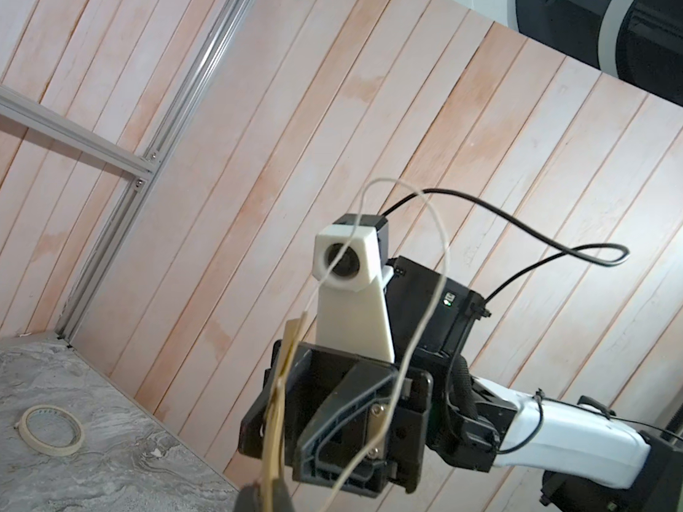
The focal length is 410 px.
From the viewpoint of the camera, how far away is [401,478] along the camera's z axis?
24.8 centimetres

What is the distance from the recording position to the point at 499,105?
811 millimetres

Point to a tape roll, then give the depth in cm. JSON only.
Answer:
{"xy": [51, 428], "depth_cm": 53.1}

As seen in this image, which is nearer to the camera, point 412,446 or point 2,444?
point 412,446

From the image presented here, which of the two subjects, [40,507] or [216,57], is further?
[216,57]

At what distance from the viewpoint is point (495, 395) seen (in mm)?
383

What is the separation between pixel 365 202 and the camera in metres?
0.81

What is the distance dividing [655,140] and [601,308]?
0.891ft

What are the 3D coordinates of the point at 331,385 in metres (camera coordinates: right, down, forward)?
(-0.008, 0.074, 0.253)

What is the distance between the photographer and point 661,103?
2.620 ft

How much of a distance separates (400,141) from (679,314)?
52.1 cm

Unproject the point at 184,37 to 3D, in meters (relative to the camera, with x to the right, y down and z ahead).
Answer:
(-0.300, -0.387, 0.745)

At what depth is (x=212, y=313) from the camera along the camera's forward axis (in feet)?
2.65

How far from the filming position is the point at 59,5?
48.7cm

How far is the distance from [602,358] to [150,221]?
0.86 m

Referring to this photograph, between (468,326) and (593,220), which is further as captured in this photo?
(593,220)

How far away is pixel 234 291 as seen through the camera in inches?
31.94

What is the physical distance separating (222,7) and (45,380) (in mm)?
727
